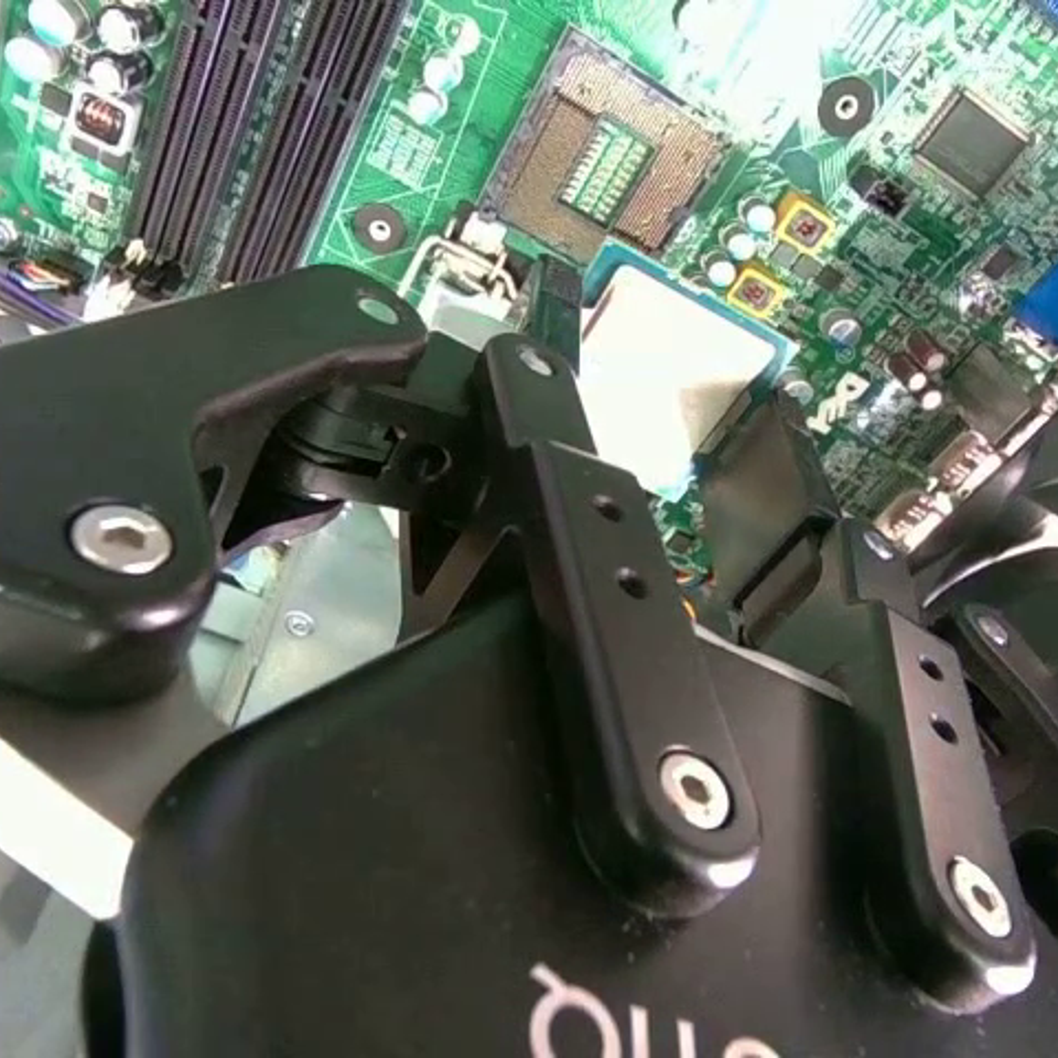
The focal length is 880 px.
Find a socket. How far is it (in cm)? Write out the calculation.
Location: (607, 159)
Endpoints: (525, 115), (681, 215)
Size in pixels = √((681 − 525)² + (215 − 115)²) = 185 px
Real size ≈ 3.9 cm
Depth = focal length × real size ÷ size in pixels = 880 × 3.9 ÷ 185 = 18.6 cm
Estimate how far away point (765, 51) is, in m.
0.178
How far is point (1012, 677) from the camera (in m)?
0.118
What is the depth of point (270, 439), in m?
0.104
